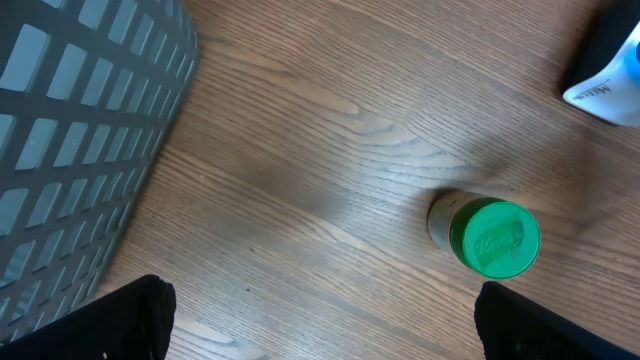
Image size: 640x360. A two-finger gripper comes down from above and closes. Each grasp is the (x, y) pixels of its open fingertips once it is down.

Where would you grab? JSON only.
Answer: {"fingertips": [[460, 274], [501, 188]]}

